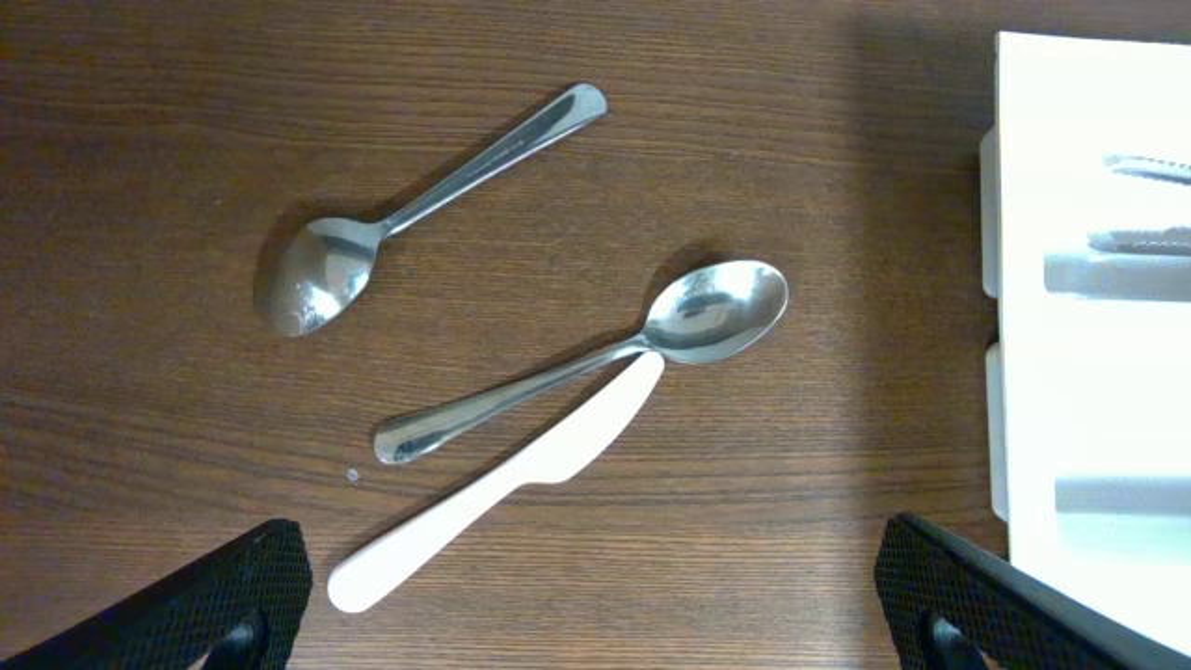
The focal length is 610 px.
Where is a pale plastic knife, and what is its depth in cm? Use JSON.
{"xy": [374, 570], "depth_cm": 26.3}
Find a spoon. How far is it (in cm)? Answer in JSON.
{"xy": [721, 306], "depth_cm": 27.8}
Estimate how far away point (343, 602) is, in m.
0.26
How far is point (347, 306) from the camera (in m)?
0.28
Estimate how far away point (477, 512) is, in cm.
26.7
